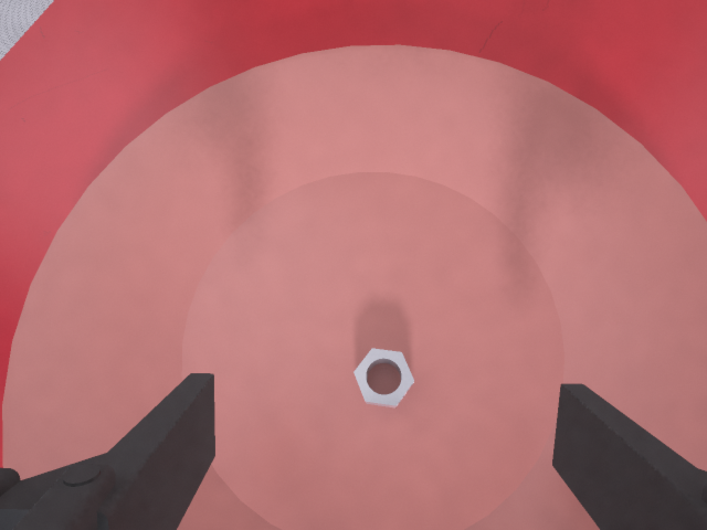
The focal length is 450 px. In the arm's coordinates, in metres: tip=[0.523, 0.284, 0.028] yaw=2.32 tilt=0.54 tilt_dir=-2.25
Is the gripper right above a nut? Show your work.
Nut: pixel (391, 360)
Going straight down, the gripper lands at: (386, 425)
Offset right in the picture: about 0.001 m
Offset up in the picture: about 0.019 m
Picture right, in the arm's axes = (cos(yaw), sin(yaw)) = (cos(2.32), sin(2.32)) = (-0.681, 0.732)
Picture up, in the arm's axes = (-sin(yaw), cos(yaw)) = (-0.732, -0.681)
Move = offset right * picture right + offset up * picture up = 0.001 * (-0.681, 0.732) + 0.019 * (-0.732, -0.681) = (-0.015, -0.012) m
New position = tip + move = (0.523, 0.284) + (-0.015, -0.012) = (0.508, 0.272) m
Distance to move = sqrt((-0.015)^2 + (-0.012)^2) = 0.019 m
Lined up (within 0.02 m)? 0.019 < 0.02, so yes
